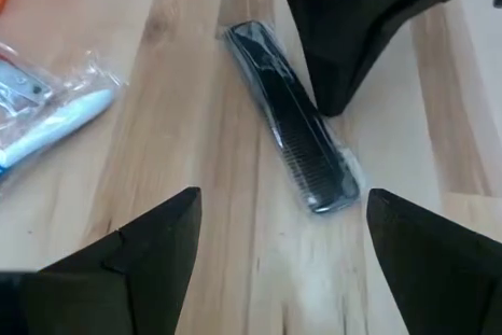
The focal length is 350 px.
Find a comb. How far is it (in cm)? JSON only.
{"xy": [315, 161], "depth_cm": 18.3}
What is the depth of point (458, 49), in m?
0.233
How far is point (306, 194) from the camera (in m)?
0.174
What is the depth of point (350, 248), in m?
0.164
